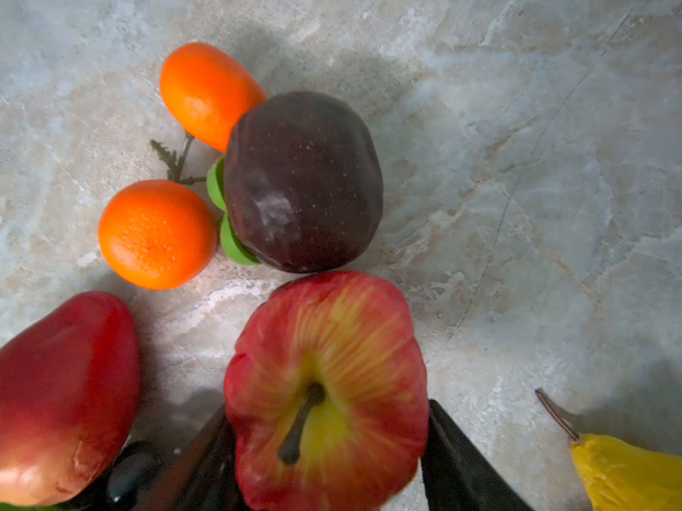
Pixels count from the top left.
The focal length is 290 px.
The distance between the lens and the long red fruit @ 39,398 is 9.8 centimetres.
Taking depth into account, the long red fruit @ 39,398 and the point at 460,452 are 13.9 centimetres apart.
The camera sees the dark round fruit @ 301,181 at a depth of 8.5 centimetres.
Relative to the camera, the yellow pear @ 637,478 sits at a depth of 11.8 centimetres.
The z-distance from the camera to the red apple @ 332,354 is 7.5 centimetres.
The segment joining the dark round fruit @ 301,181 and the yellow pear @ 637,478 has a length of 16.6 centimetres.
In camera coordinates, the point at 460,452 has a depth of 7.2 centimetres.
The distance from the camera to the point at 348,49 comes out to 14.2 centimetres.
